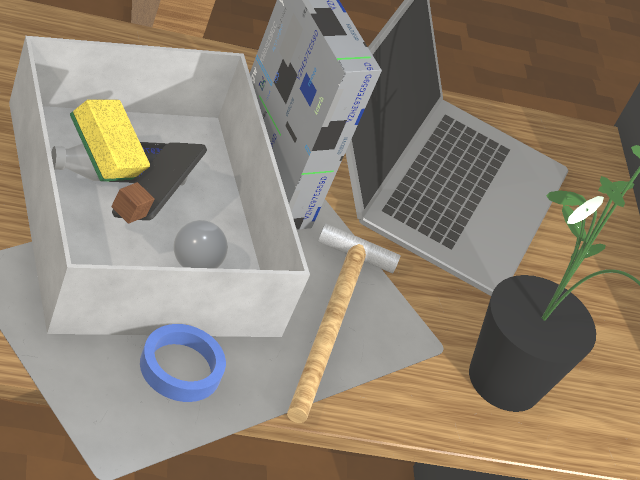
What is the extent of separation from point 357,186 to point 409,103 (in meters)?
0.205

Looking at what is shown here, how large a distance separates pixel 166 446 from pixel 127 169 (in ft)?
1.245

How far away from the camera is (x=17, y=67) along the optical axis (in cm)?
230.4

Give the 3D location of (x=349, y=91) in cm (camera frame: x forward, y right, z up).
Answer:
(207.4, 3.7, 18.4)

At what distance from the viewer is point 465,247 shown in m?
2.318

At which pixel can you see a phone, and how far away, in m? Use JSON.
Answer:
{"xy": [168, 173], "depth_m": 2.137}

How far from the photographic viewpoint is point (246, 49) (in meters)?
2.487

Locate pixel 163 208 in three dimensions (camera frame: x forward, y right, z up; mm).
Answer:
(2198, -206, 41)

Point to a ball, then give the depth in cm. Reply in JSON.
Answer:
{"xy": [200, 245], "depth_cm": 208.8}

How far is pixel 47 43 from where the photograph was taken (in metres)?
2.179

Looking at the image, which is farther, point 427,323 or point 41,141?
point 427,323

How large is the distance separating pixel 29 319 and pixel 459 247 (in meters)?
0.630

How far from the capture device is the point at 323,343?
2090 millimetres

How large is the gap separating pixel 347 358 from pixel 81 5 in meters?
2.044

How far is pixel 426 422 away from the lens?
209.0 cm

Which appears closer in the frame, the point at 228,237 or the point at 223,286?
the point at 223,286

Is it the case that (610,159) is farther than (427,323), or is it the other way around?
(610,159)

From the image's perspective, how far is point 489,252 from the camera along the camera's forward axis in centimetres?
232.7

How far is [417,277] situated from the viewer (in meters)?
2.265
